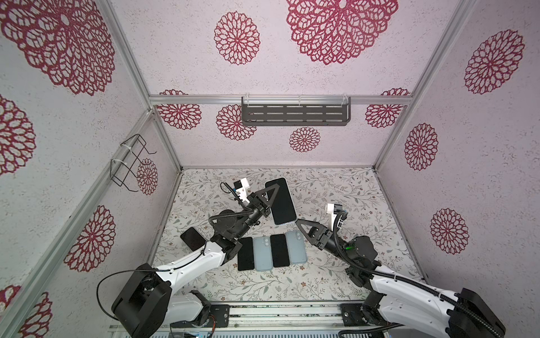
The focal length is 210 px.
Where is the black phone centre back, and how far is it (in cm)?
(280, 256), 88.9 cm
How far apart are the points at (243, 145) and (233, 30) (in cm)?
52.7
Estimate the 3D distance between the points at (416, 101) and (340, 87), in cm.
35.1
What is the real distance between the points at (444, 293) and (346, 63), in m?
0.828
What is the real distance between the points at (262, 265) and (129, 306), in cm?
52.4
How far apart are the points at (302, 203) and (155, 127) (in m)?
0.821
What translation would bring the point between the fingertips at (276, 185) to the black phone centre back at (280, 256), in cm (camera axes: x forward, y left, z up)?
20.9, -2.4, -29.7
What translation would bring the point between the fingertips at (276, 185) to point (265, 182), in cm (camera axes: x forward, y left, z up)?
0.0, 3.6, 0.9
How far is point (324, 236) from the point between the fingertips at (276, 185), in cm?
21.3
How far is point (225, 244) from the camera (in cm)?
60.9
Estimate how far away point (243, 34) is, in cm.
76.4
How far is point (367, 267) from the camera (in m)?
0.607
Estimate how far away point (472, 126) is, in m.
0.699
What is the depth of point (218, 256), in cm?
56.7
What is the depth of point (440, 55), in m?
0.797
